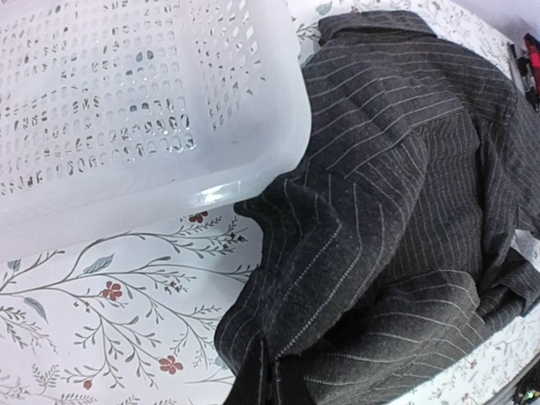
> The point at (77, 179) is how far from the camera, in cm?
I'd say 18.6 cm.
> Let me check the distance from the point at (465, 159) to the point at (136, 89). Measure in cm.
~34.7 cm
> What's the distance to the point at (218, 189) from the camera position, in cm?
The depth is 11.4 cm.
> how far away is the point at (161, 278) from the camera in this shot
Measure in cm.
It's roughly 20.1 cm from the lens.
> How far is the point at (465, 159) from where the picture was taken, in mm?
About 281 mm from the camera.
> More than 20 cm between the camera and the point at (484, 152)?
Yes
